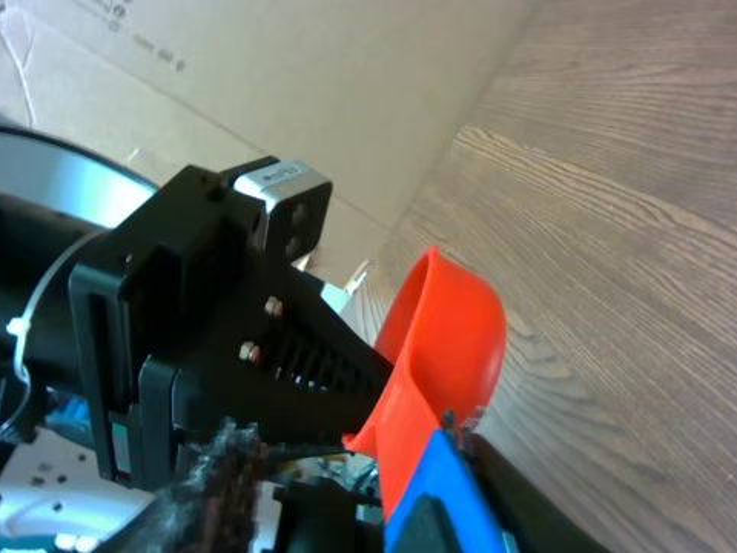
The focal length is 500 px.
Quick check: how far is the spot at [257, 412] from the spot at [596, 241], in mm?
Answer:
417mm
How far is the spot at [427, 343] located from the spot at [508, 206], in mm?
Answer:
530mm
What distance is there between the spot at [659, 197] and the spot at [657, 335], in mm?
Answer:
130mm
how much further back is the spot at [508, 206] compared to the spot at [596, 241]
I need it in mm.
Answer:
149mm
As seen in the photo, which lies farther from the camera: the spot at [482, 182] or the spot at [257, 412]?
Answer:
The spot at [482, 182]
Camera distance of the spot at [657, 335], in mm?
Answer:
373mm
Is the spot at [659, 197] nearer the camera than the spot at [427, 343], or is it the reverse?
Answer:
The spot at [427, 343]
